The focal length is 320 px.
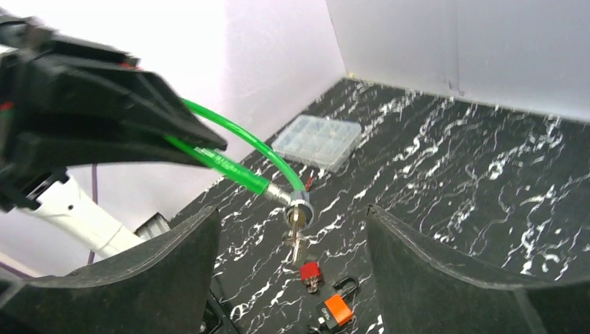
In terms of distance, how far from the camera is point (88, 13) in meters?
0.629

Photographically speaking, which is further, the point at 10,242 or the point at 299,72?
the point at 299,72

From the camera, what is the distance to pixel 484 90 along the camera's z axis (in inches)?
28.59

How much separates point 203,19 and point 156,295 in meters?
0.802

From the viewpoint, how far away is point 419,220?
22.31 inches

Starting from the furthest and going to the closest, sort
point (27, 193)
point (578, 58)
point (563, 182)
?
point (578, 58) → point (563, 182) → point (27, 193)

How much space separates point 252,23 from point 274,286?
65.1 cm

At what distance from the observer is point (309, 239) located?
624 mm

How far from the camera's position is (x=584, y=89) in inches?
22.83

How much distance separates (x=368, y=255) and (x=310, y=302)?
0.420ft

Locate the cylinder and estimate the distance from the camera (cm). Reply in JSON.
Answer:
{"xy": [301, 207], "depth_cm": 21.8}

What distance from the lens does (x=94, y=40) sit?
65.0cm

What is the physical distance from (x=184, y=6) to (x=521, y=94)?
0.767 meters

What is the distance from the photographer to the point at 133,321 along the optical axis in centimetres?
7.0

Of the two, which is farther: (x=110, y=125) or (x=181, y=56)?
(x=181, y=56)

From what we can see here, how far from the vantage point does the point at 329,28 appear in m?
0.981

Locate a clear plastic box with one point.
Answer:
[318,140]

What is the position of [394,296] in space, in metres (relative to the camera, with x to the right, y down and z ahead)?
(0.033, 0.044, 0.106)

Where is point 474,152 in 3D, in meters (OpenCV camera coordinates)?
(0.360, -0.029, 0.631)
